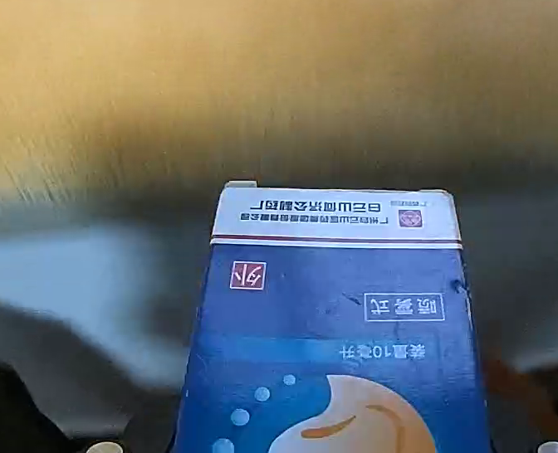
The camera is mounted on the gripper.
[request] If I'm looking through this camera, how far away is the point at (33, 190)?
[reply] About 14.0 cm.
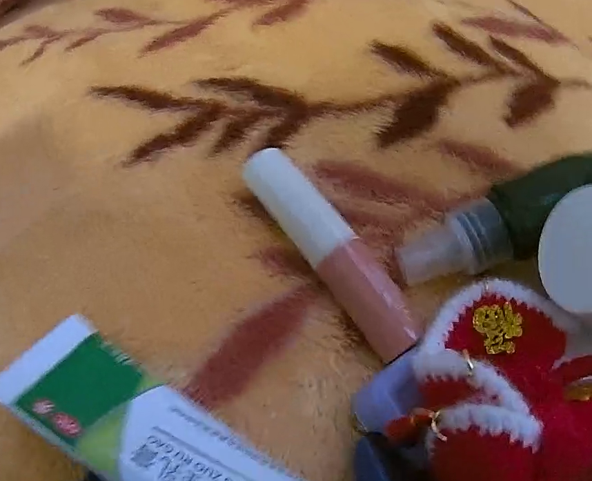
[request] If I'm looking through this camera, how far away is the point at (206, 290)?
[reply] About 12.7 cm.
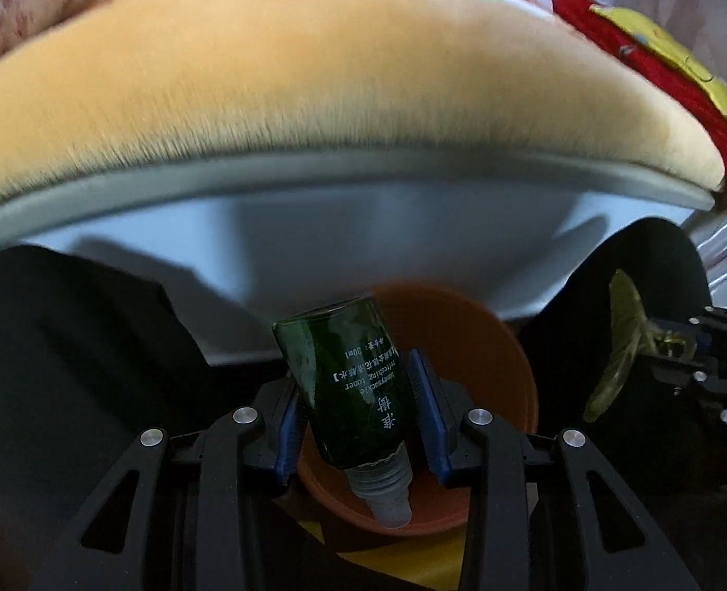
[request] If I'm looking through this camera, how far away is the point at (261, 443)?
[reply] About 7.0 cm.
